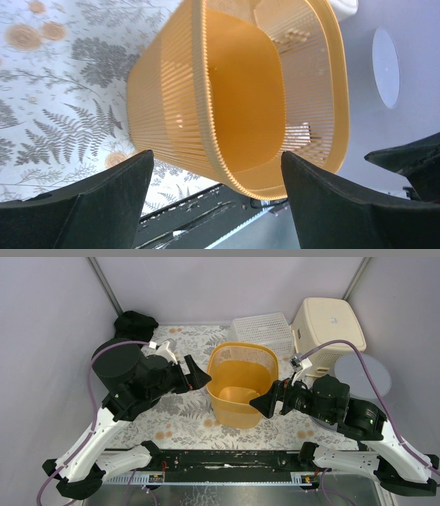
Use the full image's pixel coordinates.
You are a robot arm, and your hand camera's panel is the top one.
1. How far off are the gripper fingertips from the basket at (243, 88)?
32.9 centimeters
